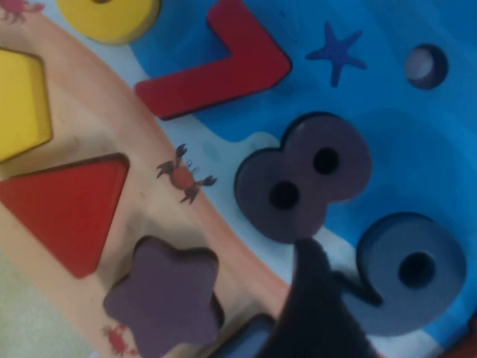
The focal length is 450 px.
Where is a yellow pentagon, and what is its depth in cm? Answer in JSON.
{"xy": [21, 101], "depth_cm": 13.4}
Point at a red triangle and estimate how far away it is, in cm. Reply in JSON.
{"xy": [69, 208], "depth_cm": 13.6}
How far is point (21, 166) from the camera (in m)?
0.139
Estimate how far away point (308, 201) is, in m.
0.132
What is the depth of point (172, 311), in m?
0.137
